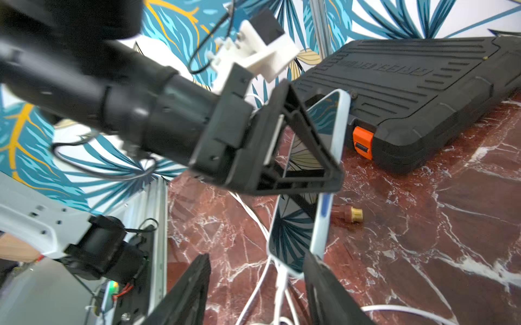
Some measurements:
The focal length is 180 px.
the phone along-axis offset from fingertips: 3.9 cm
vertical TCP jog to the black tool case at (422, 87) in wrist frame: up 5.4 cm
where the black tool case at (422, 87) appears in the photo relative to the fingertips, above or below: above
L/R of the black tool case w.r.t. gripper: right
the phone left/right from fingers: right 3.2 cm
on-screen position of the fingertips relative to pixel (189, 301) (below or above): above
